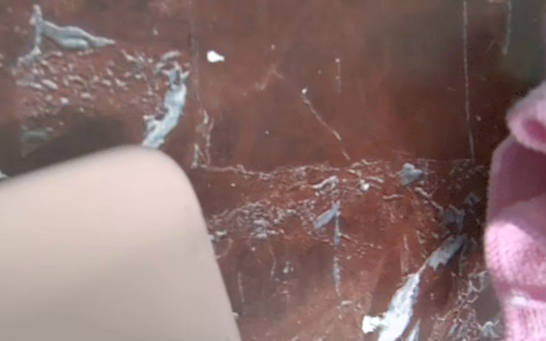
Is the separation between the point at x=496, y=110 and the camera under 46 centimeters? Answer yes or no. yes
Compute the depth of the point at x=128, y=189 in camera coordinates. 9.8 centimeters from the camera.
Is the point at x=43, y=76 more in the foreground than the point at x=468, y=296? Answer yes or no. yes
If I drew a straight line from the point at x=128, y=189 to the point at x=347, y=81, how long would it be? Best guess: 10.5 centimeters.
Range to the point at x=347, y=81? Depth: 18.1 centimeters.
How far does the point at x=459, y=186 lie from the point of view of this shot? It's roughly 20.7 centimeters from the lens.
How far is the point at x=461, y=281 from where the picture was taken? Around 20.1 centimeters.
